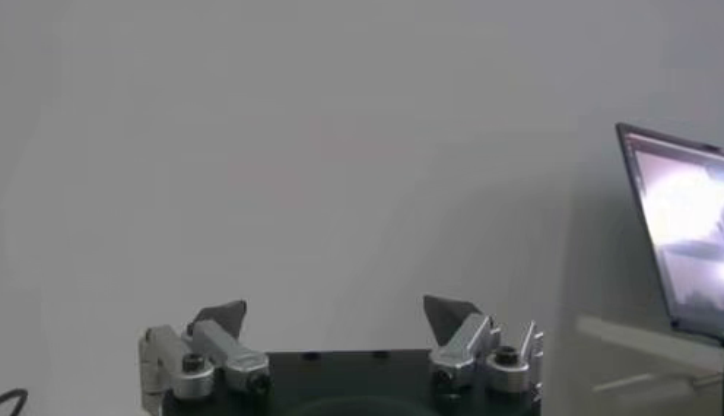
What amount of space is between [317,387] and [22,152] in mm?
508

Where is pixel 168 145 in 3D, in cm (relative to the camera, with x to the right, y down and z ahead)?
(-22.3, -7.2, 54.1)

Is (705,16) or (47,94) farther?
(705,16)

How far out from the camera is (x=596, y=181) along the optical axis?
0.703 m

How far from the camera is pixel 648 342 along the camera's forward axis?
517mm

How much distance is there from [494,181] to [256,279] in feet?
1.102

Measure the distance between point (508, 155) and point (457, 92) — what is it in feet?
0.360

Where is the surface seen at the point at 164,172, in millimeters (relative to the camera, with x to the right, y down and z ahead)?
(-228, -40, 540)

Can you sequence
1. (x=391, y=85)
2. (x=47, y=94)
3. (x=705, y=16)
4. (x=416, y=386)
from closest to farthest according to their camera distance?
(x=416, y=386) → (x=47, y=94) → (x=391, y=85) → (x=705, y=16)

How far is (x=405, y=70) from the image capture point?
62.4 centimetres

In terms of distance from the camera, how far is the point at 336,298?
1.948ft

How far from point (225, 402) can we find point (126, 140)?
46.7 cm

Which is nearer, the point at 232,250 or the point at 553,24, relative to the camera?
the point at 232,250

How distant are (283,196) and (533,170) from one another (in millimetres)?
343

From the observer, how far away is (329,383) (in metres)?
0.154

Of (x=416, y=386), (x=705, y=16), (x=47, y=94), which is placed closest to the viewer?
(x=416, y=386)

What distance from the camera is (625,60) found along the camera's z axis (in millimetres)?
727

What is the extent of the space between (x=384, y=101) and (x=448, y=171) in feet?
0.406

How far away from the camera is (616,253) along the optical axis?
2.312 feet

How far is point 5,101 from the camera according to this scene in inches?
19.15

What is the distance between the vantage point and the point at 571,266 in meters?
0.683

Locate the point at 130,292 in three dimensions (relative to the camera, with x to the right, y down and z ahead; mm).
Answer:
(-262, 96, 530)

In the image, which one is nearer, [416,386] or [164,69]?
[416,386]
